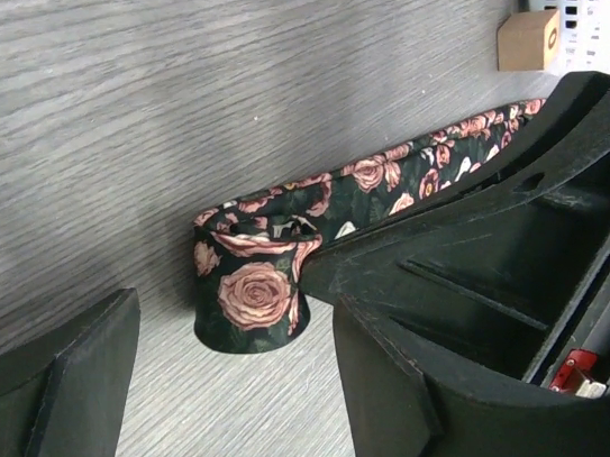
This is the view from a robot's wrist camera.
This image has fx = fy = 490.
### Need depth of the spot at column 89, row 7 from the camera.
4.8 inches

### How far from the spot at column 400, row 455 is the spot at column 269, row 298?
2.9 inches

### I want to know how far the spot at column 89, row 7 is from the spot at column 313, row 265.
4.1 inches

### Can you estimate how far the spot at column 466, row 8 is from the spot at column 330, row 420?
10.0 inches

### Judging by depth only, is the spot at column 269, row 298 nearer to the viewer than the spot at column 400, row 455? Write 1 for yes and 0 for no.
0

